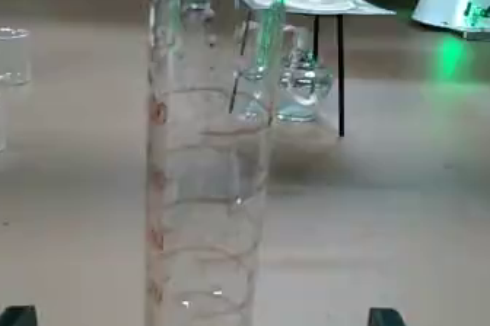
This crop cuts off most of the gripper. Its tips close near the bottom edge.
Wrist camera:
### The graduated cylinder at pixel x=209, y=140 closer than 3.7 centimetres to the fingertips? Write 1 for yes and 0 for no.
0

